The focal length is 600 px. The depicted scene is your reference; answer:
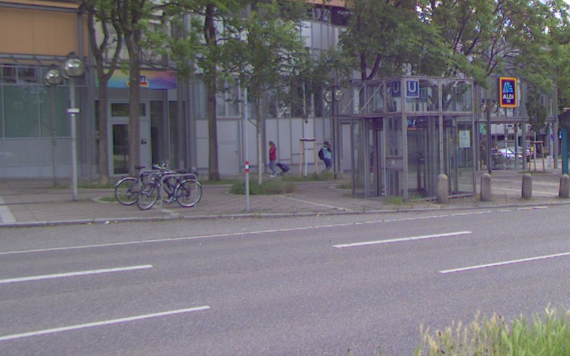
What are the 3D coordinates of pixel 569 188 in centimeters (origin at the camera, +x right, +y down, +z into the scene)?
(966, 40, 1930)

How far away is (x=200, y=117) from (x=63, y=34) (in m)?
6.44

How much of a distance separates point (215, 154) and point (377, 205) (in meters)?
15.2

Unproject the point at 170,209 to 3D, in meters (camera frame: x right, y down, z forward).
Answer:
(-2.69, 0.72, 15.66)

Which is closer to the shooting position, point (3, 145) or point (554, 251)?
point (554, 251)

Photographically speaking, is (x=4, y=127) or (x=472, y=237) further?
(x=4, y=127)

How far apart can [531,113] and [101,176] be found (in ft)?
75.0

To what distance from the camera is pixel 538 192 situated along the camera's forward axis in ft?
58.6

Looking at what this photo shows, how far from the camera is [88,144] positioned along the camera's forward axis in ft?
82.3

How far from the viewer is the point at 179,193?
16818 mm

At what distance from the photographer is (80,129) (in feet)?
88.9

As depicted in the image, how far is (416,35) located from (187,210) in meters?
9.47

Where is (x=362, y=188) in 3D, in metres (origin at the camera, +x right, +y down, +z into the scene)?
(2.40, 0.33, 18.47)

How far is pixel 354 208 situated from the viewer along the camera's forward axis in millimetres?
15535

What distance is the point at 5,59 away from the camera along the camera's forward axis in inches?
938

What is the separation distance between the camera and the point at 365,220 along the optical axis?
13700 millimetres

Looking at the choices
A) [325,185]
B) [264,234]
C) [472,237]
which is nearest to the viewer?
[472,237]

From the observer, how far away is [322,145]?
2843cm

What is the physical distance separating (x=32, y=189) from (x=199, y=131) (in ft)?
32.6

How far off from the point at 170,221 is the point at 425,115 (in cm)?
801

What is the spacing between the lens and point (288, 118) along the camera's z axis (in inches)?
1195

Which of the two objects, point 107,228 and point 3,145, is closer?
point 107,228

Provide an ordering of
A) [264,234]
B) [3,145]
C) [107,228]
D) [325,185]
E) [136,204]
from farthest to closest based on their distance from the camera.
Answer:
1. [3,145]
2. [325,185]
3. [136,204]
4. [107,228]
5. [264,234]
